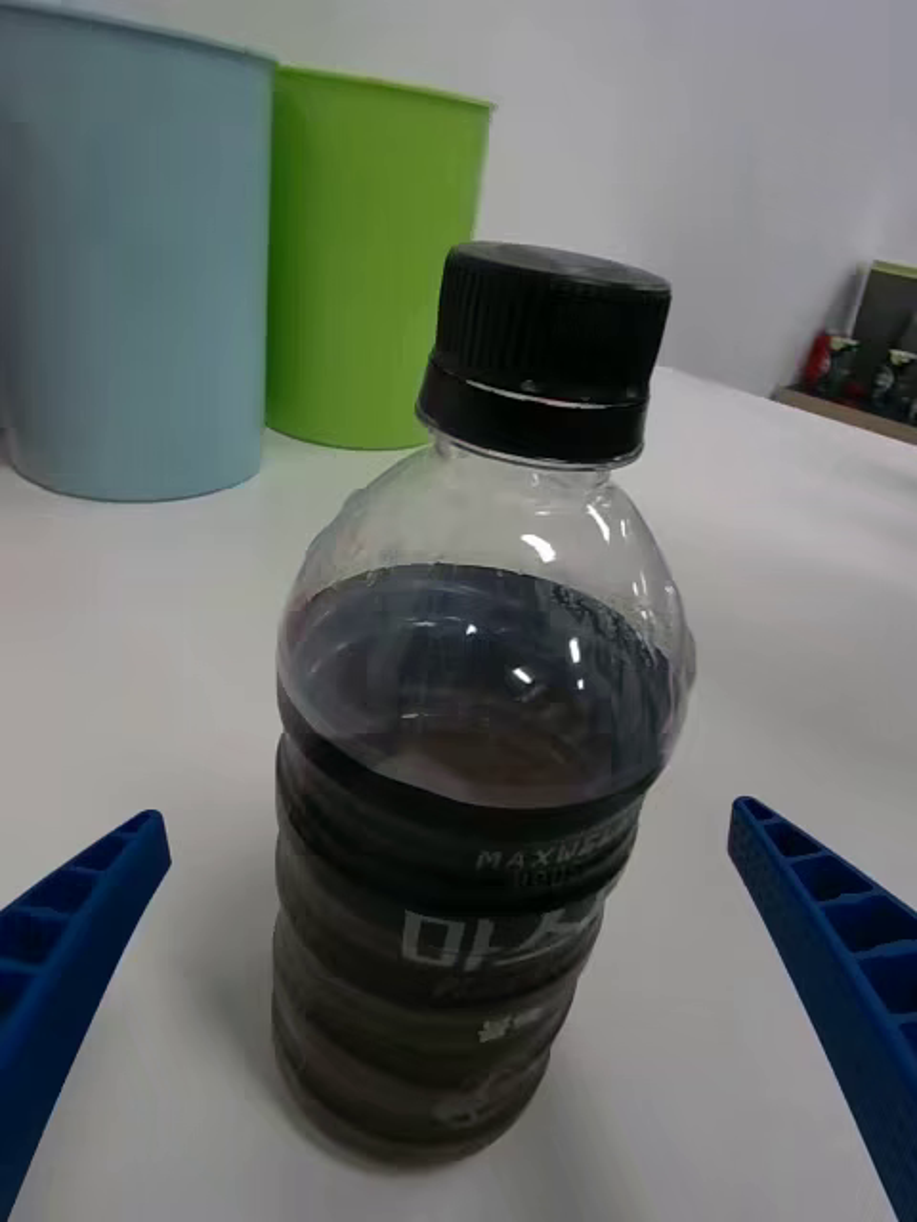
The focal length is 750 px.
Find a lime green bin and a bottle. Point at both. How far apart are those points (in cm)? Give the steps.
Lime green bin: pixel (363, 205), depth ≈ 45.3 cm
Bottle: pixel (478, 694), depth ≈ 10.0 cm
Difference across the image ≈ 26.6 cm
Depth difference = 45.3 − 10.0 = 35.3 cm
Total distance = √(difference across the image² + depth difference²) = √(26.6² + 35.3²) = 44.2 cm
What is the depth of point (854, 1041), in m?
0.097
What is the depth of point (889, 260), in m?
1.469
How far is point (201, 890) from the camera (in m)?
0.216
